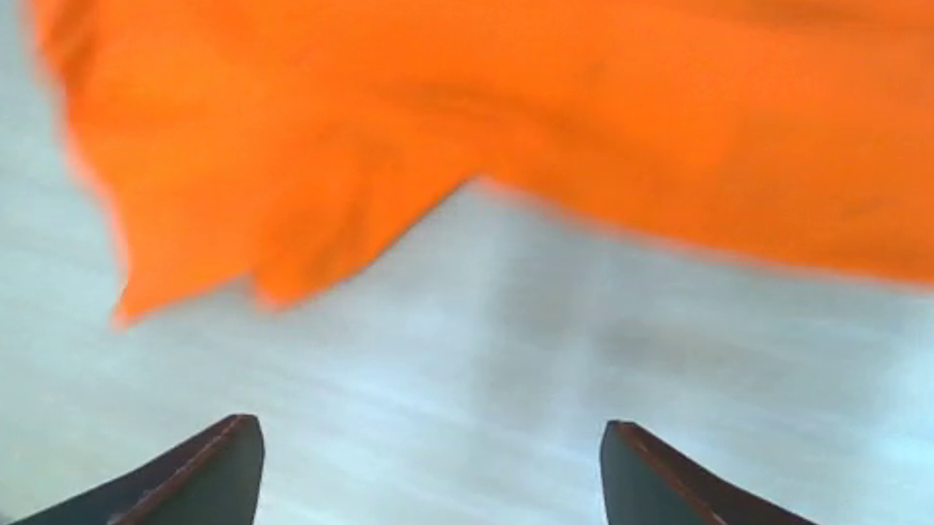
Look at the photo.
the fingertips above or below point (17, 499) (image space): Above.
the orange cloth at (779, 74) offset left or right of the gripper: 0.108 meters to the right.
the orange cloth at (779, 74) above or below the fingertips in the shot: Above.
